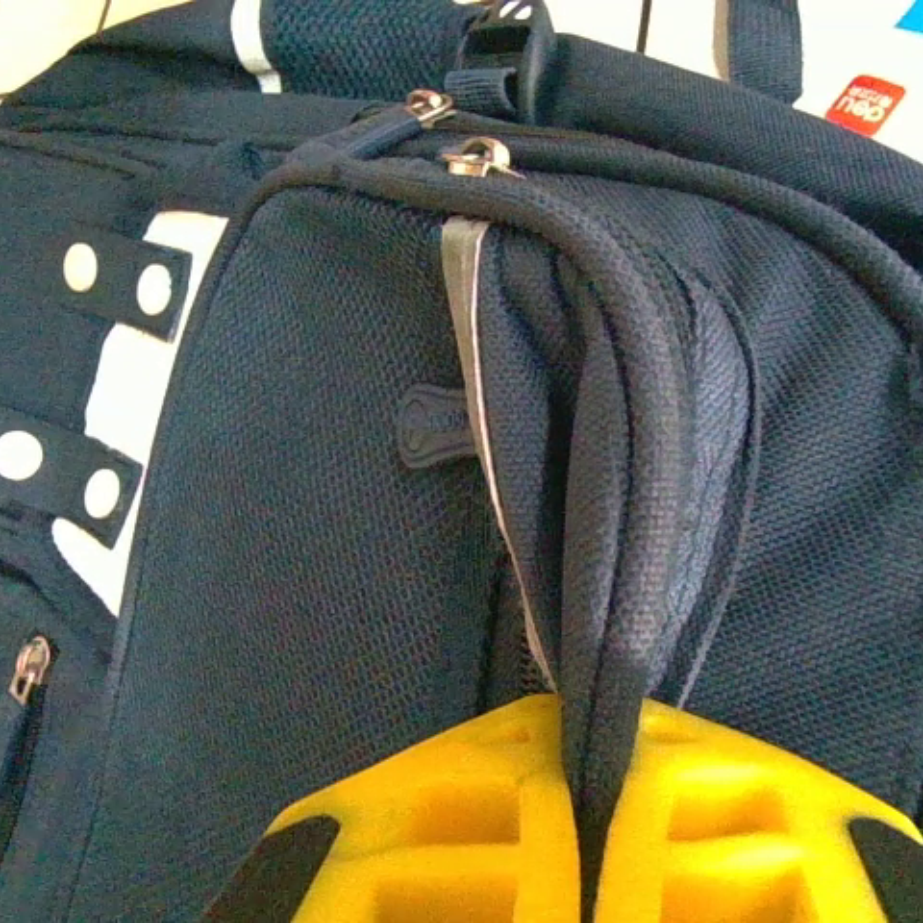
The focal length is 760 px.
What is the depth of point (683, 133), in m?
0.159
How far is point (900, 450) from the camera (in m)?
0.119
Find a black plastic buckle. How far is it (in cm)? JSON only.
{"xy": [512, 39], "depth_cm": 19.0}
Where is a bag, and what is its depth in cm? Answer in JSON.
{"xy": [627, 389], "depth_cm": 8.7}
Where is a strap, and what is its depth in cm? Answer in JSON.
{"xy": [764, 56], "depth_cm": 24.8}
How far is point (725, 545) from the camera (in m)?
0.118
